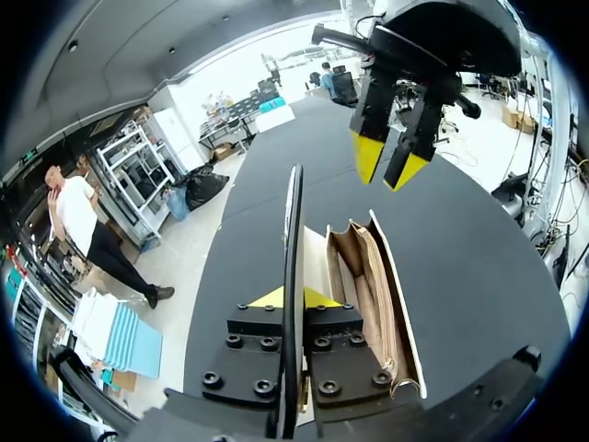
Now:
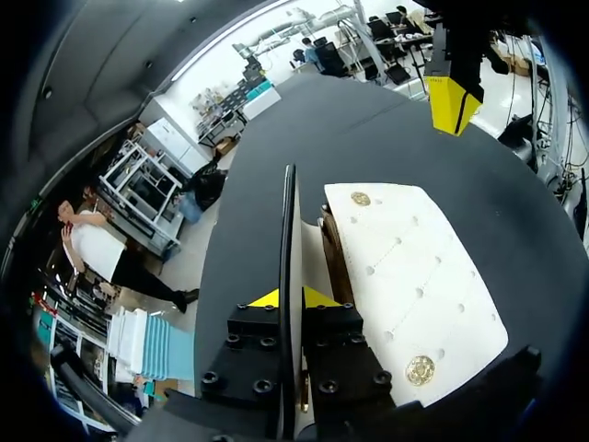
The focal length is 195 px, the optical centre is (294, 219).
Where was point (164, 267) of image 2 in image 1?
[140, 257]
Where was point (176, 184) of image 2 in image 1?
[168, 178]
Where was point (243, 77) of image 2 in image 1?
[257, 88]
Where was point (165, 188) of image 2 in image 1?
[157, 178]
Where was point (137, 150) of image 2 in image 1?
[139, 133]
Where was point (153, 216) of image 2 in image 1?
[140, 204]
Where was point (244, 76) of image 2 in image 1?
[258, 87]
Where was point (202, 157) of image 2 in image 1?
[200, 156]
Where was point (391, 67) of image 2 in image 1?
[403, 108]
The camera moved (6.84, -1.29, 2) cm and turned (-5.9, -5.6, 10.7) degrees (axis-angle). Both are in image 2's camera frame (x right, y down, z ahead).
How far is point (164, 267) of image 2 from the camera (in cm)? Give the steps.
In image 1: (140, 257)
Lens distortion: too large to triangulate
Depth ≈ 291.8 cm
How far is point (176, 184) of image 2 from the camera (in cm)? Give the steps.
In image 1: (168, 178)
Lens distortion: too large to triangulate
Depth ≈ 346.0 cm
